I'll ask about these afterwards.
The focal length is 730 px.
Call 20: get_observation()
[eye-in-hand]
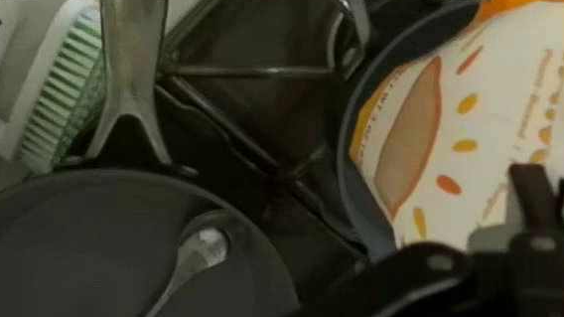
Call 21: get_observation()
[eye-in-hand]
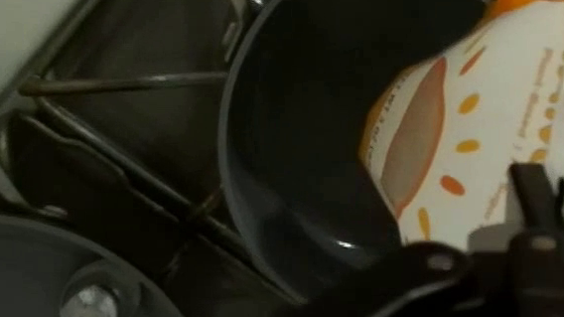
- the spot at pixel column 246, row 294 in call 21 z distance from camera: 42 cm
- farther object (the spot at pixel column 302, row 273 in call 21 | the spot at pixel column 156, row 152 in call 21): the spot at pixel column 156, row 152 in call 21
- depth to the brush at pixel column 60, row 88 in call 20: 42 cm
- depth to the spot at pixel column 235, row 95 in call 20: 47 cm
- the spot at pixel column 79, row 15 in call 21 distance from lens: 38 cm
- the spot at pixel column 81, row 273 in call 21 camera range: 35 cm
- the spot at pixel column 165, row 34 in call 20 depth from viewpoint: 45 cm
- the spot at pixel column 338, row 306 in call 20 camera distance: 11 cm
